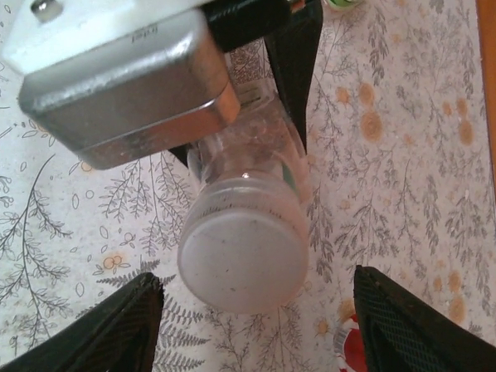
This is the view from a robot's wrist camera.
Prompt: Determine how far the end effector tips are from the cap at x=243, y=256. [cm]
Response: Approximately 1.2 cm.

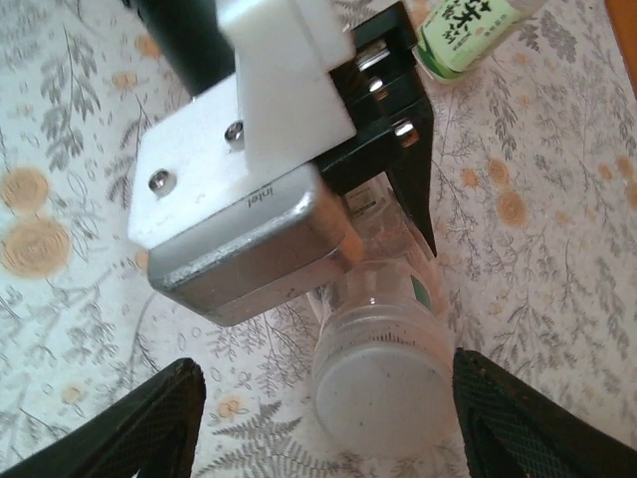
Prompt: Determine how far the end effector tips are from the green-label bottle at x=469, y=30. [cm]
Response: Approximately 31.3 cm.

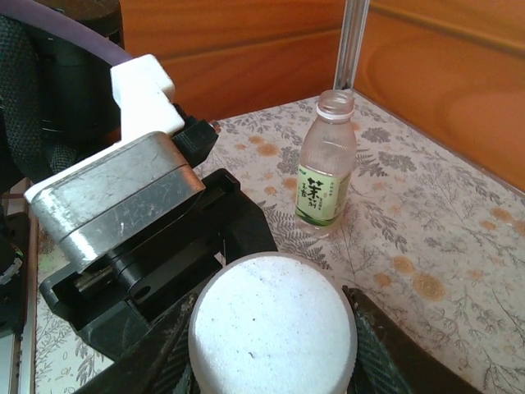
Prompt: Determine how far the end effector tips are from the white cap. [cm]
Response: Approximately 2.2 cm.

